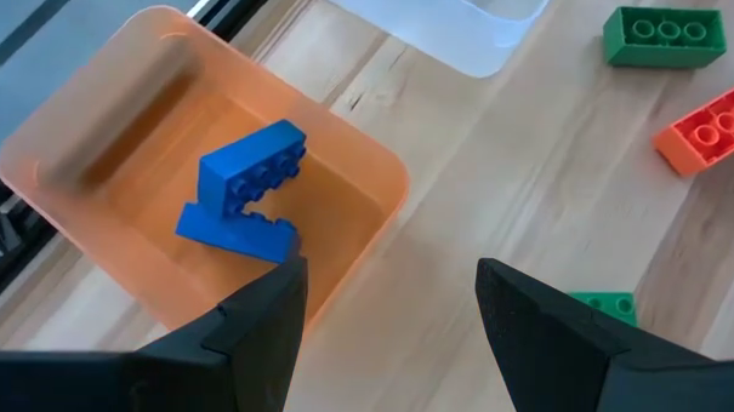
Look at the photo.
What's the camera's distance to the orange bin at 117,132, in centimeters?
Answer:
25.3 centimeters
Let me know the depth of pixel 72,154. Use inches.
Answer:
9.3 inches
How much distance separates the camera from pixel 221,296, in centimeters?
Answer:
23.8 centimeters
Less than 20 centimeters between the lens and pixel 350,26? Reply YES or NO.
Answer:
NO
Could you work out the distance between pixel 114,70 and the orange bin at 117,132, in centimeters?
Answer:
4.3 centimeters
